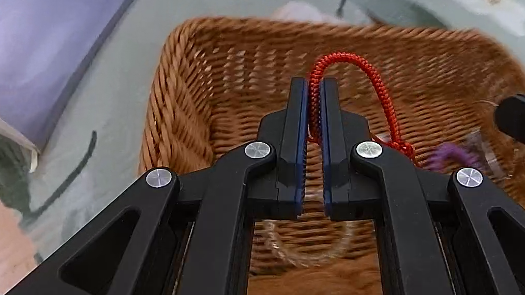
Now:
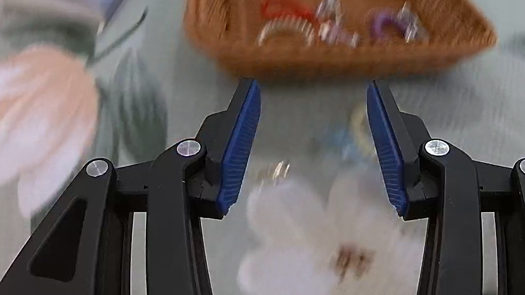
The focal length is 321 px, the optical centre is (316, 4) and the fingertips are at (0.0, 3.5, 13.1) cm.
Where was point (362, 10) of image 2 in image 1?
[415, 131]
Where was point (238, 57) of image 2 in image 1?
out of view
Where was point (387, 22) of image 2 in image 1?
[450, 156]
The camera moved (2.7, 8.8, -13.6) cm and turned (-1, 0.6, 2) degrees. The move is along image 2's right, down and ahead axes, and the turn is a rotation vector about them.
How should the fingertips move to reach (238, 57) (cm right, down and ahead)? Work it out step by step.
In image 1: out of view, so can't triangulate
Estimated depth ≈ 20.8 cm
Right of the camera ≈ -5.3 cm
Down from the camera ≈ 3.6 cm
Offset = (right, down, depth) - fingertips = (-5.3, 3.6, 20.8) - (0.0, 3.5, 13.1) = (-5.3, 0.1, 7.7) cm
Between the fingers? no
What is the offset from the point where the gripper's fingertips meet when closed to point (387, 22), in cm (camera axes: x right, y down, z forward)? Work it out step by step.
In image 1: (450, 156)
Lens distortion: too large to triangulate
Estimated depth ≈ 33.8 cm
Right of the camera ≈ 7.6 cm
Down from the camera ≈ 2.0 cm
Offset = (right, down, depth) - fingertips = (7.6, 2.0, 33.8) - (0.0, 3.5, 13.1) = (7.6, -1.5, 20.7) cm
Between the fingers? no
